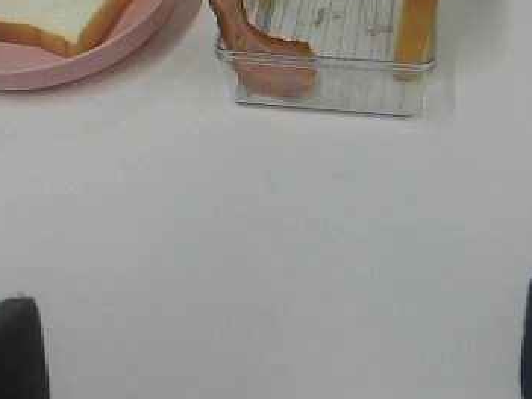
Input: What is the Euclidean distance from the gripper fingertips to the pinched bacon strip? Reply in plain English.
Output: The separation between the fingertips and the pinched bacon strip measures 35.4 cm.
